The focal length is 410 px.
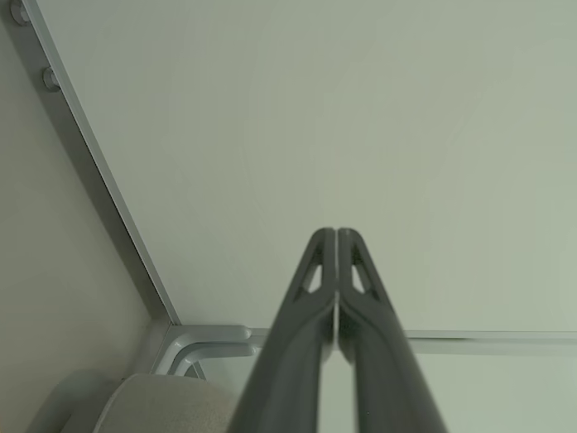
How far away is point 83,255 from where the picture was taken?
29.86 inches

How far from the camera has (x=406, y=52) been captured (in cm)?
51.2

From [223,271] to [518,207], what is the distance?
55.5 centimetres

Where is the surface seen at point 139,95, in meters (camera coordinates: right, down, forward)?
(-0.217, -0.179, 0.613)

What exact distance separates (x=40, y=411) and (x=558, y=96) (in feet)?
2.93

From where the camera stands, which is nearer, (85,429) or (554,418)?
(85,429)

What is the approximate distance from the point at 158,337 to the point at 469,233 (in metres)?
0.75

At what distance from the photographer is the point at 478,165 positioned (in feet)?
1.93

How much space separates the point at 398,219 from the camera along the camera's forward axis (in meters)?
0.68

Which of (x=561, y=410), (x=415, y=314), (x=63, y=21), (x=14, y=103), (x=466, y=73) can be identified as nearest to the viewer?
(x=466, y=73)

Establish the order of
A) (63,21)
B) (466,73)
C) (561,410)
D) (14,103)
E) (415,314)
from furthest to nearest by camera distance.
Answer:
(561,410) > (415,314) > (14,103) > (63,21) > (466,73)

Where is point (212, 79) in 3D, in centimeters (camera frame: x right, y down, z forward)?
(-10.5, -19.5, 58.0)

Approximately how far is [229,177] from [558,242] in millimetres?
567

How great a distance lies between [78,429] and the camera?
62.0 centimetres

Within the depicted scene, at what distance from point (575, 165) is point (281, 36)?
462mm

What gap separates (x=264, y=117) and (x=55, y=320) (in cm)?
48.1

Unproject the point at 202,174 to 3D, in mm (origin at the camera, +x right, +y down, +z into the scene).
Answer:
(-140, -71, 684)

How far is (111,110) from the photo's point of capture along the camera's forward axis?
2.087ft

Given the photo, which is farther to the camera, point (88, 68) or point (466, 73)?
point (88, 68)

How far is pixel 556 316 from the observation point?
753 millimetres

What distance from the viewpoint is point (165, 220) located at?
2.495 ft

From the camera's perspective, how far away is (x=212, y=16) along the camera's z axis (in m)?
0.53

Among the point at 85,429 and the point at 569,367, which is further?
the point at 569,367
